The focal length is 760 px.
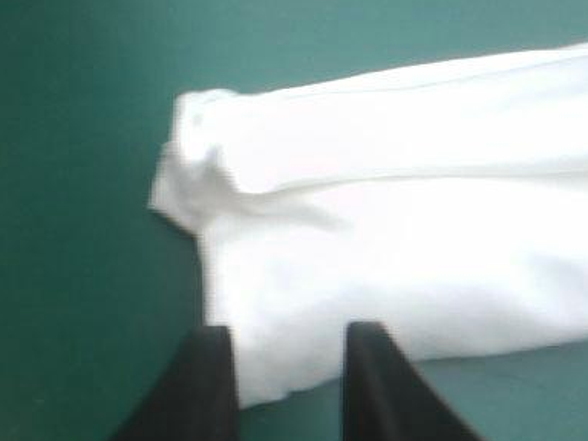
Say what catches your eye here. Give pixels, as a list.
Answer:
- T-shirt (489, 201)

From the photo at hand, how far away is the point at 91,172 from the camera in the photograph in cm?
31.1

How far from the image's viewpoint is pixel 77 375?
29.8 centimetres

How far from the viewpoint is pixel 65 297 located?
0.302 m

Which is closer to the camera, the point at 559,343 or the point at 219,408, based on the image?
the point at 219,408

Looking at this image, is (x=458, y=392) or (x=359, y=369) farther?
(x=458, y=392)

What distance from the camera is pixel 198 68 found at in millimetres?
320

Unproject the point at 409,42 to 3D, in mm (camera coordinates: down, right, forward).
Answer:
(-78, 50, 326)

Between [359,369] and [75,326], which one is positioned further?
[75,326]

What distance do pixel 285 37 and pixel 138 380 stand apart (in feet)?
0.508

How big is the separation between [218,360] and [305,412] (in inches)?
8.18

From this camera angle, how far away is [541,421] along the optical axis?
0.302m

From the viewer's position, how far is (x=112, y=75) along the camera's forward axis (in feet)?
1.044

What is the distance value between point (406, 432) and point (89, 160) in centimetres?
25.1

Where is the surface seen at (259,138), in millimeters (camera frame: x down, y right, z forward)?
(-32, -14, 297)

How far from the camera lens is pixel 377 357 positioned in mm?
104

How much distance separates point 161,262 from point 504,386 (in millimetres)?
144

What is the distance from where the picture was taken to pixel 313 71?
0.322 m
